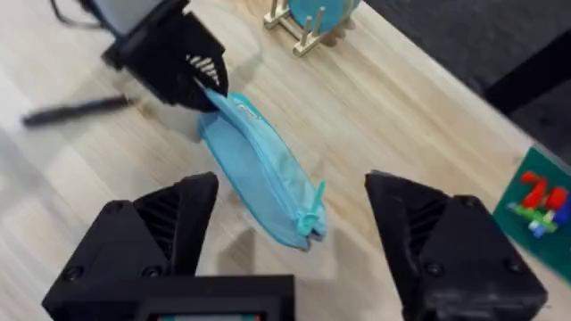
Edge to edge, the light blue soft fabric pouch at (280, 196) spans 8.5 cm.
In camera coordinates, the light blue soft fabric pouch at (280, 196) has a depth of 35.2 cm.
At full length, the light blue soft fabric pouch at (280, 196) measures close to 20.0 cm.
